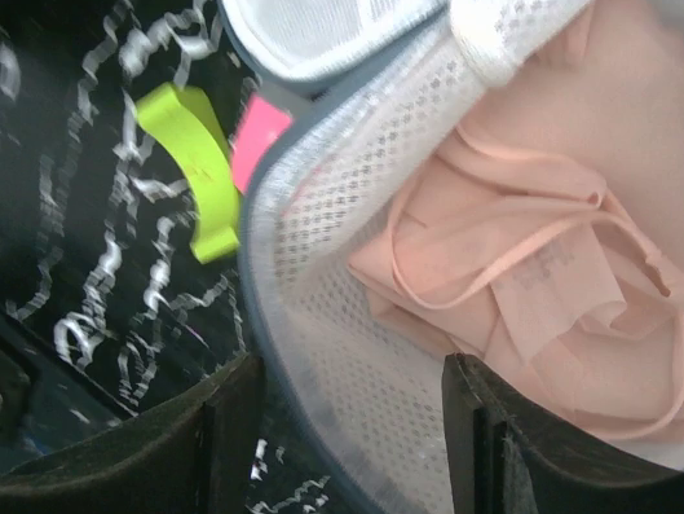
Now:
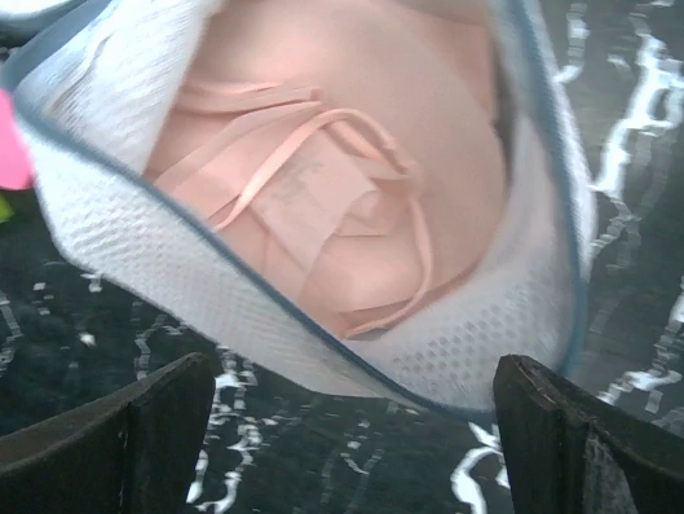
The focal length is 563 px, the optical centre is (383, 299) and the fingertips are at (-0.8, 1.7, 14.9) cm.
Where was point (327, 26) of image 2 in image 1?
[637, 106]
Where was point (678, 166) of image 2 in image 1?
out of view
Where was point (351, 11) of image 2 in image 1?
[670, 91]
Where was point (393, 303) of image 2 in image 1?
[627, 418]
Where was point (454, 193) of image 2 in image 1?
out of view
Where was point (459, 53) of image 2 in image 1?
out of view
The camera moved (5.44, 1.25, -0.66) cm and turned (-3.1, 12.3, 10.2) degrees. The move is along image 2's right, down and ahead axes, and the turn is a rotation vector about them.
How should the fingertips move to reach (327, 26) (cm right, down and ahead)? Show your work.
In image 1: (637, 106)
Lens distortion: small
With the camera's turn undone = (637, 106) rotated by (3.1, -12.3, -10.2) degrees = (469, 55)
Shift in x = 469 - 327 = 142 px
Pixels from centre = 469 - 383 = 86 px
Depth = (focal length * move right - pixels from centre * move ahead) / shift = (563 * 5.44 - 86 * (-0.66)) / 142 = (3062.72 - (-56.76)) / 142 = 3119.48 / 142 = 22.0 cm
Right of the camera = (x - centre x) * depth / focal length = (327 - 383) * 22.0 / 563 = -2.2 cm
Down from the camera = (y - centre y) * depth / focal length = (26 - 299) * 22.0 / 563 = -10.7 cm
Offset = (right, down, depth) - fingertips = (-2.2, -10.7, 22.0) - (-0.8, 1.7, 14.9) = (-1.4, -12.4, 7.1) cm
Between the fingers? no
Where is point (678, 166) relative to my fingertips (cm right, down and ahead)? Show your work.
In image 1: out of view, so can't triangulate
Depth: about 23.6 cm
Right of the camera = (x - centre x) * depth / focal length = (678 - 383) * 23.6 / 563 = 12.4 cm
Down from the camera = (y - centre y) * depth / focal length = (166 - 299) * 23.6 / 563 = -5.6 cm
Offset = (right, down, depth) - fingertips = (12.4, -5.6, 23.6) - (-0.8, 1.7, 14.9) = (13.2, -7.3, 8.7) cm
Between the fingers? no
